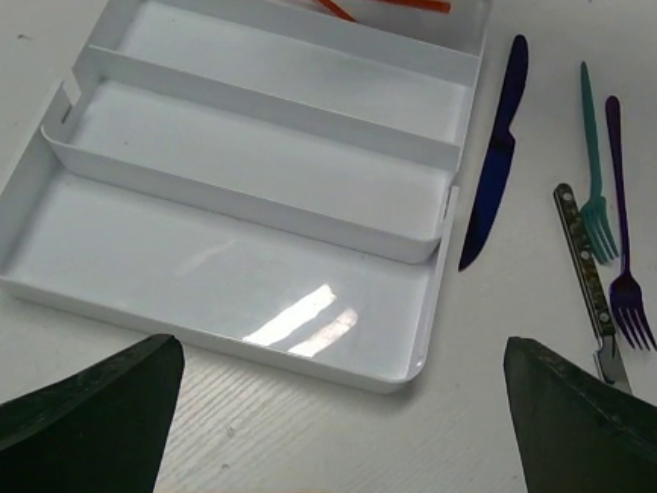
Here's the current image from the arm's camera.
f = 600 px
Find the distance between the purple fork located at (624, 248) and the camera.
Answer: 16.4 inches
What's the length of the vector from the patterned-handle knife located at (583, 263) to the purple fork located at (624, 248)?
Answer: 1.5 inches
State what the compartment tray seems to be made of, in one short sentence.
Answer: The tray seems to be made of plastic.
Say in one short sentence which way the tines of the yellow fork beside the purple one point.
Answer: The fork beside the purple one is teal, not yellow, and its tines point toward the bottom of the photo.
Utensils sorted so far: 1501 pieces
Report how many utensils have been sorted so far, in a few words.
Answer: 1501 pieces
Say the depth of the patterned-handle knife located at (583, 263).
Answer: 16.1 inches
Estimate, in the real 3D scene, the distance from the blue knife located at (495, 157) to point (454, 138).
Answer: 1.3 inches
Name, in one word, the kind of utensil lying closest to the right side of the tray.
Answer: Knife
